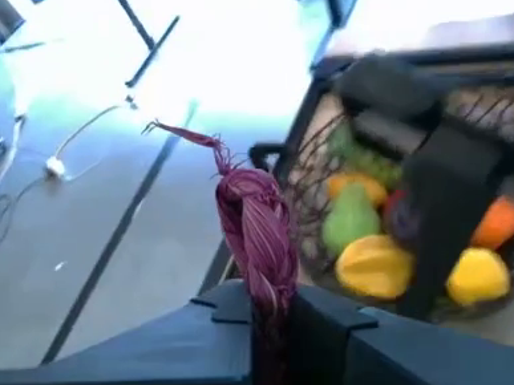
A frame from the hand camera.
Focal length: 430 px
* **estimated width of the green fruit at x=351, y=222 (centimetres):** 6.6
* **measured distance the yellow fruit at x=478, y=282 to the green fruit at x=351, y=222 (centimetres):** 15.2
